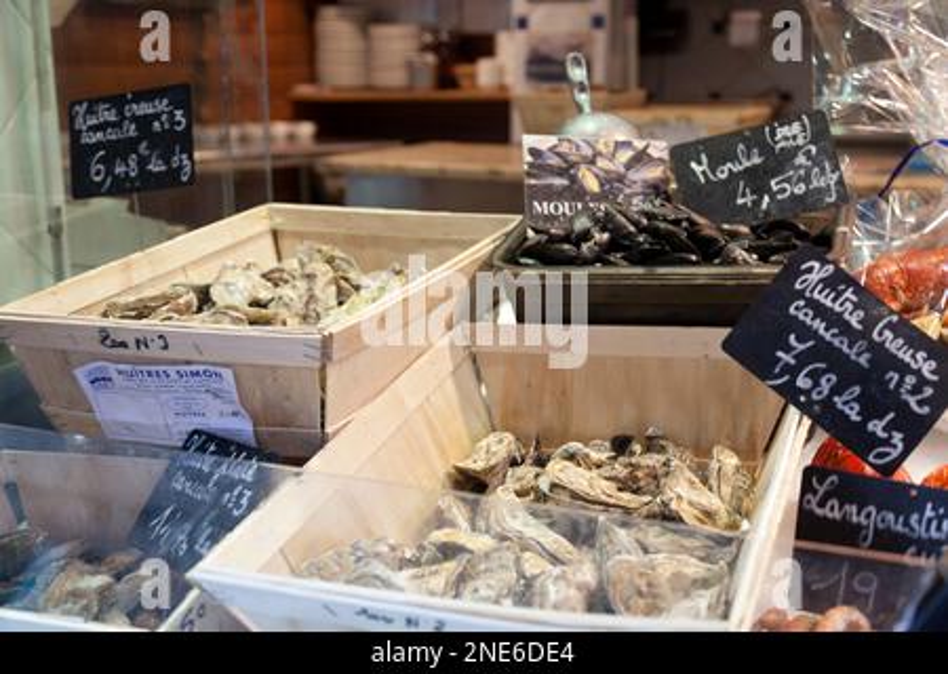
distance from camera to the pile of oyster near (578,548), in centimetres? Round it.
124 cm.
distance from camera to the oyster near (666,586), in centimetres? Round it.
117 cm.
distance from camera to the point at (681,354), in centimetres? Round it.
152 cm.
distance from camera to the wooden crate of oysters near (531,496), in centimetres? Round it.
138 cm.
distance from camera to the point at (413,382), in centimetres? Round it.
148 cm.
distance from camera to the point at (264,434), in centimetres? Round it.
138 cm.
